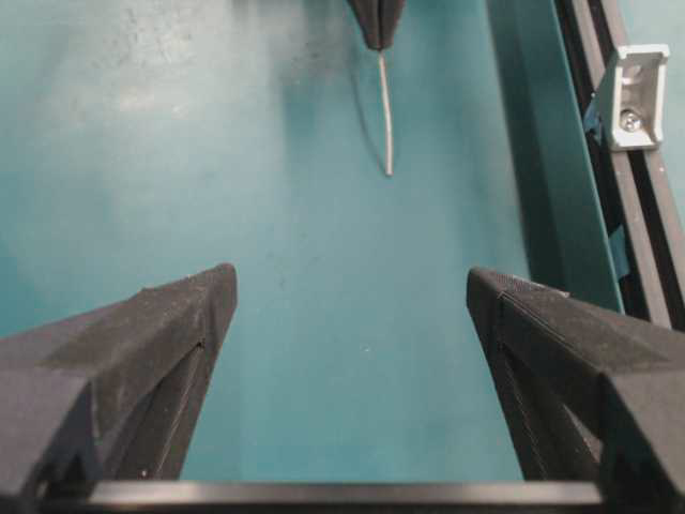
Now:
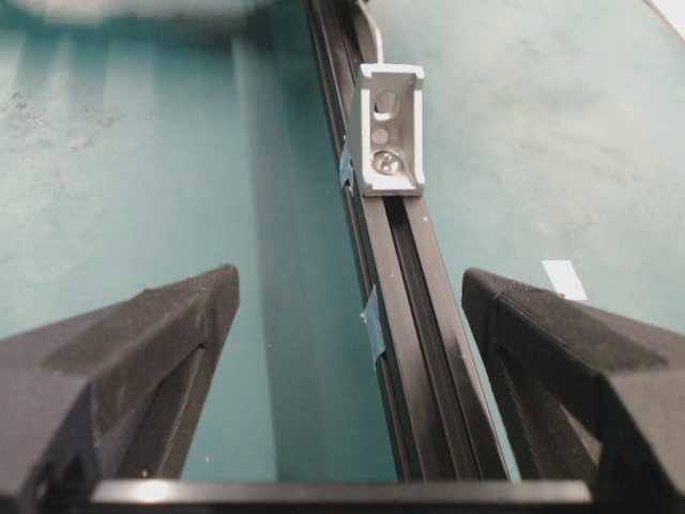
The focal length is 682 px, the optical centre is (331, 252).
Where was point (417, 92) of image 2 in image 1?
[662, 67]
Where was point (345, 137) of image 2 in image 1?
[593, 94]
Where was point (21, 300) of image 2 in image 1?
[350, 224]
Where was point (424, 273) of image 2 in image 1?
[661, 218]
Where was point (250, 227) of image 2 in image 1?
[506, 160]
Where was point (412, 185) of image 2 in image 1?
[652, 141]
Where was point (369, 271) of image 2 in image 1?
[614, 211]
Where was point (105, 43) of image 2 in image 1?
out of view
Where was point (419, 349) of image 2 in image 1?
[658, 282]
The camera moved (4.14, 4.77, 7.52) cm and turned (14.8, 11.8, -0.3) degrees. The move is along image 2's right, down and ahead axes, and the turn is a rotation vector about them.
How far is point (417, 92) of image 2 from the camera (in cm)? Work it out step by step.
Same point in image 1: (662, 67)
Lens distortion: small
Corrected for the turn = (662, 67) rotated by (-14.8, -11.8, 0.3) degrees = (494, 256)
Parallax in y = 256 - 92 = 164 px
Pixels from centre = 256 - 252 = 4 px
Depth = (focal length * move down - pixels from centre * move ahead) / parallax = (682 * 4.77 - 4 * 7.52) / 164 = (3253.14 - 30.08) / 164 = 3223.06 / 164 = 19.7 cm
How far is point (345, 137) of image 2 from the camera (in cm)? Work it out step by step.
Same point in image 1: (593, 94)
Lens distortion: small
Corrected for the turn = (593, 94) rotated by (-14.8, -11.8, 0.3) degrees = (437, 278)
Parallax in y = 278 - 137 = 141 px
Pixels from centre = 278 - 252 = 26 px
Depth = (focal length * move down - pixels from centre * move ahead) / parallax = (682 * 4.77 - 26 * 7.52) / 141 = (3253.14 - 195.52) / 141 = 3057.62 / 141 = 21.7 cm
